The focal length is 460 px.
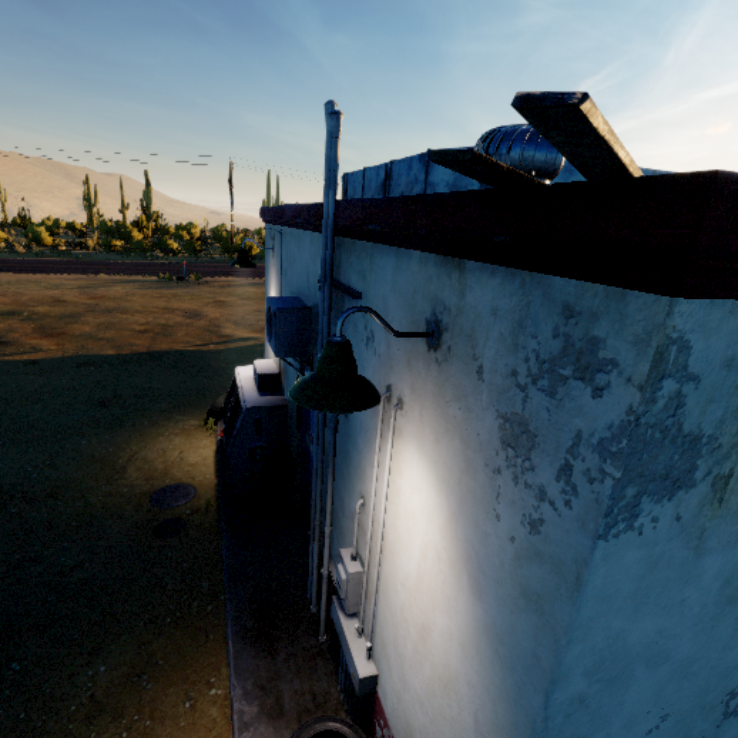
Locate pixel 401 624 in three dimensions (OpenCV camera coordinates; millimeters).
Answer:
(203, 1636, 2829)

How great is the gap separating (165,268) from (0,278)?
9.94 meters

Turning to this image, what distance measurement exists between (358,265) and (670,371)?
2.53m

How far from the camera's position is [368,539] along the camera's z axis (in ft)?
10.7

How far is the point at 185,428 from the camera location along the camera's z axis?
30.8 ft

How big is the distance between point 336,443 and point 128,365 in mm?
11445

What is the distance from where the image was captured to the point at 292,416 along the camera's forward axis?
6.50 m

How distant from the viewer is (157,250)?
4419 centimetres

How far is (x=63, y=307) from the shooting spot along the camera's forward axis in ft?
65.8

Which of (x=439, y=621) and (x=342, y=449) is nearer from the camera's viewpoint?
(x=439, y=621)

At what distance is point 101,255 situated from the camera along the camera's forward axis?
3778 cm

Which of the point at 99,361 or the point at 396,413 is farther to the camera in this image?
the point at 99,361

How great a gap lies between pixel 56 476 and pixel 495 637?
8.16 meters

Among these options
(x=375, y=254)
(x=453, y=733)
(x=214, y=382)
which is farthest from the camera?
(x=214, y=382)

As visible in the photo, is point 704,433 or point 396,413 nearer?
point 704,433

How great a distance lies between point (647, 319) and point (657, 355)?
10 centimetres

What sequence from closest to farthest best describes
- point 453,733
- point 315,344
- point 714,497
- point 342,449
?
point 714,497 → point 453,733 → point 342,449 → point 315,344

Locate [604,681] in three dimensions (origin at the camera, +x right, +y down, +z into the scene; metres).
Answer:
(0.87, 1.16, 1.65)

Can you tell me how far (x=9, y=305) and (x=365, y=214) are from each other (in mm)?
22926

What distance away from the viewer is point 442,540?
229 centimetres

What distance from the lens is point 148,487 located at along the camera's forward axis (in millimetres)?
7243

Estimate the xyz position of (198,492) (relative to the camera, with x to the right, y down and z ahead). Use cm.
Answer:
(-274, 199, 716)

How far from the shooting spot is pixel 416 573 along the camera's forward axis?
2.59 m
